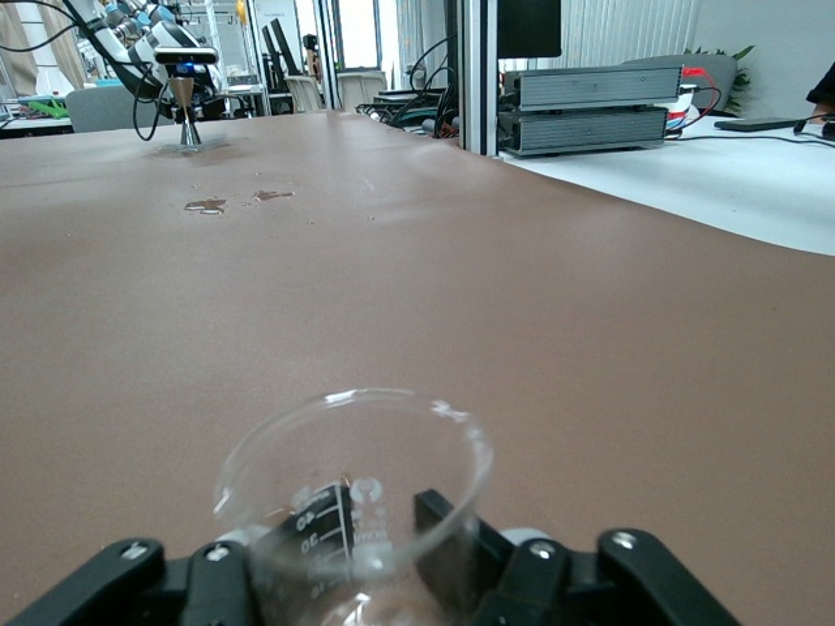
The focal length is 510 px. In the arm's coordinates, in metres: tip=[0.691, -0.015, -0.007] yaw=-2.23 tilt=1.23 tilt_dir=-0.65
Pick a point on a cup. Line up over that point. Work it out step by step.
Cup: pixel (375, 560)
Where the gripper would land: (387, 498)
Error right in the picture ≈ 0.001 m
Error up in the picture ≈ -0.040 m
Picture right, in the arm's axes = (cos(yaw), sin(yaw)) = (cos(-2.23), sin(-2.23)) = (-0.612, -0.790)
Picture up, in the arm's axes = (-sin(yaw), cos(yaw)) = (0.790, -0.612)
Move = error right × picture right + error up × picture up = 0.001 × (-0.612, -0.790) + (-0.040) × (0.790, -0.612) = (-0.032, 0.024) m
Goal = tip + move = (0.691, -0.015) + (-0.032, 0.024) = (0.659, 0.009) m
Distance to move = √((-0.032)² + 0.024²) = 0.040 m
Already lined up (within 0.02 m)? 0.040 ≥ 0.02, so no
